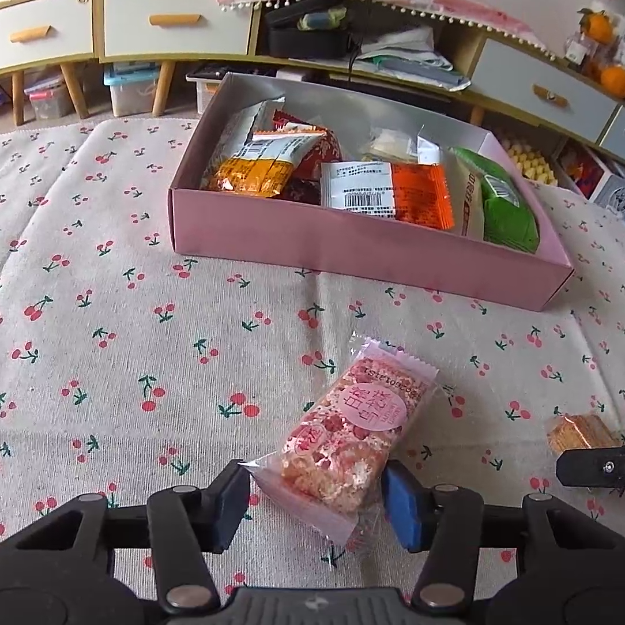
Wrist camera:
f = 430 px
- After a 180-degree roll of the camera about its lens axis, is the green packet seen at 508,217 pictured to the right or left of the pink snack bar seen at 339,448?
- Left.
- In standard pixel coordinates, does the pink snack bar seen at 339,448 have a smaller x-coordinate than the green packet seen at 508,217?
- Yes.
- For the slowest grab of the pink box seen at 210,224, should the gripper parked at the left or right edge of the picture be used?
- Right.
